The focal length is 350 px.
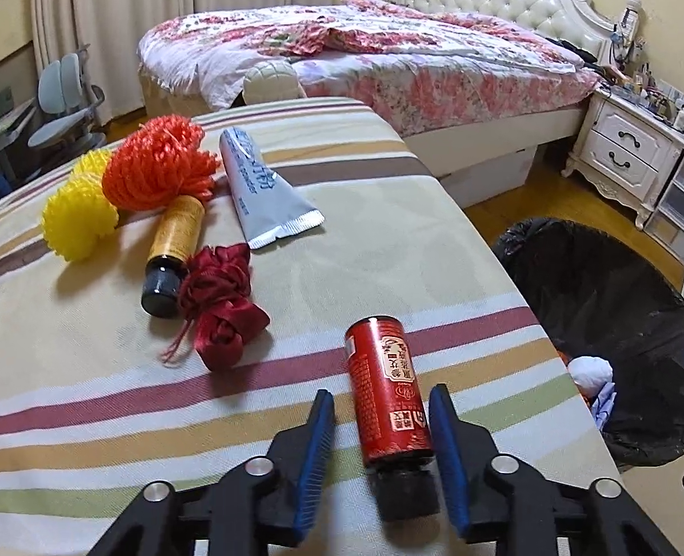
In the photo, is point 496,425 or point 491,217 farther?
point 491,217

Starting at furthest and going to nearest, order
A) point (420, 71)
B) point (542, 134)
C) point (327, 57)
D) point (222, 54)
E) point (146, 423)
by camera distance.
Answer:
1. point (542, 134)
2. point (420, 71)
3. point (327, 57)
4. point (222, 54)
5. point (146, 423)

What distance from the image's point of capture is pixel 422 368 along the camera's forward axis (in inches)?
5.35

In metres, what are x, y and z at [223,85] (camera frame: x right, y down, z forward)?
(-0.219, -0.347, 0.537)

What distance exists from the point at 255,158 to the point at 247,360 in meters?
0.12

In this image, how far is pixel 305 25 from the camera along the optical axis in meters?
0.60

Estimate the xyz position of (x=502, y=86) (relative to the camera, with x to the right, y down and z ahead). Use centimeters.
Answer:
(45.2, -58.8, 85.3)

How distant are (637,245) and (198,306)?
70.13 inches

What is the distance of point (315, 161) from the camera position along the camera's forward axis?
249mm

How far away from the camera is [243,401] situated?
0.406ft

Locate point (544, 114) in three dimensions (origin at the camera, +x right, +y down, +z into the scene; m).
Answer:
(0.769, -0.670, 1.105)

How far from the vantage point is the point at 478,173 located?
3.830ft

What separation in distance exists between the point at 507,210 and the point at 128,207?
4.565ft

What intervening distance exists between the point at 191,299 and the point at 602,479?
15.4 centimetres

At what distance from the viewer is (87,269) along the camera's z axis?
0.18 m

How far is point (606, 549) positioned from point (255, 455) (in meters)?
0.11

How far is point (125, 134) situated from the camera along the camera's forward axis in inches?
78.71

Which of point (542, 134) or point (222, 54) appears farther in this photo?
point (542, 134)

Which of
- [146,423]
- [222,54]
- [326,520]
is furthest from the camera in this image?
[222,54]

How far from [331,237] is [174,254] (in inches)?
3.27

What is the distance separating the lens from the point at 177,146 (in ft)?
0.54

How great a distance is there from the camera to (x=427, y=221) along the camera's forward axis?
0.20 m

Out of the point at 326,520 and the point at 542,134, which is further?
the point at 542,134
